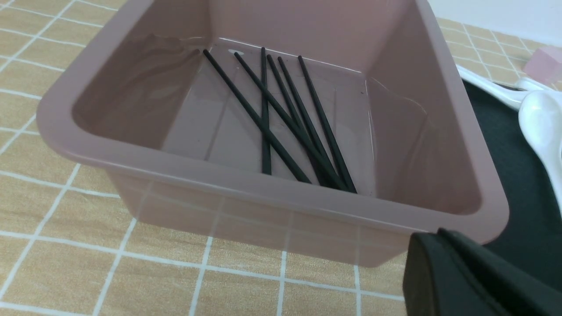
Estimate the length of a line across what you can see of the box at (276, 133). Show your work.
Real size ≈ 23.0 cm
Opposite edges: (40, 133), (481, 133)
Size in the image = 481 - 40 = 441 px
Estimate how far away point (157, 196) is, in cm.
20.7
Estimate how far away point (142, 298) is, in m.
0.213
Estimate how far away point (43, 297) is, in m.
0.203
